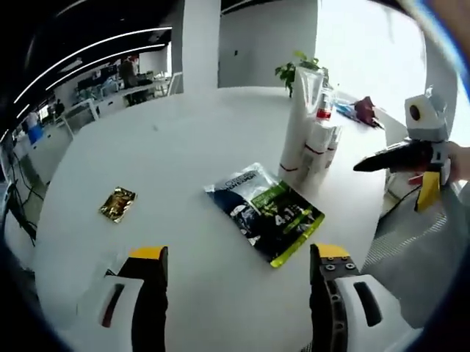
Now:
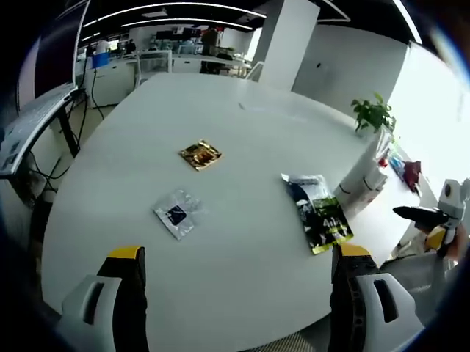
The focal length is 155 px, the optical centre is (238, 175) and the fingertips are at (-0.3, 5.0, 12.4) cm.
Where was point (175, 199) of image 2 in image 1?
[105, 263]
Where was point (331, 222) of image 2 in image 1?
[287, 215]
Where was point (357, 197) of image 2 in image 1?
[308, 170]
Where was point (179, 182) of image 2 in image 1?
[104, 244]
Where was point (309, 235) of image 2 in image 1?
[259, 248]
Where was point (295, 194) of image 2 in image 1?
[227, 204]
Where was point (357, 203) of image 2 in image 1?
[312, 176]
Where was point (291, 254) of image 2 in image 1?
[245, 278]
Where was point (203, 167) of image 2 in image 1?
[121, 217]
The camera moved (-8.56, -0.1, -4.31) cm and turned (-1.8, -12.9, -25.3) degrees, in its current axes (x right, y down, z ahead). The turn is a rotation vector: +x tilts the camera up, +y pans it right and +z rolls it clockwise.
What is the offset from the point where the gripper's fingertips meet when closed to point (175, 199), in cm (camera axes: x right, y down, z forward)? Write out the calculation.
Match in image 1: (105, 263)
Lens distortion: too large to triangulate
Depth by eye ≈ 21.0 cm
Right of the camera ≈ -9.1 cm
Down from the camera ≈ 3.5 cm
Offset = (right, down, depth) - fingertips = (-9.1, 3.5, 21.0) - (-0.3, 5.0, 12.4) = (-8.8, -1.5, 8.6) cm
Between the fingers? no
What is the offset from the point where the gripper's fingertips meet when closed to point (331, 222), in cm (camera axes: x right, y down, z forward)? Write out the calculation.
Match in image 1: (287, 215)
Lens distortion: too large to triangulate
Depth by eye ≈ 23.7 cm
Right of the camera ≈ 17.0 cm
Down from the camera ≈ 8.6 cm
Offset = (right, down, depth) - fingertips = (17.0, 8.6, 23.7) - (-0.3, 5.0, 12.4) = (17.3, 3.6, 11.3) cm
Between the fingers? no
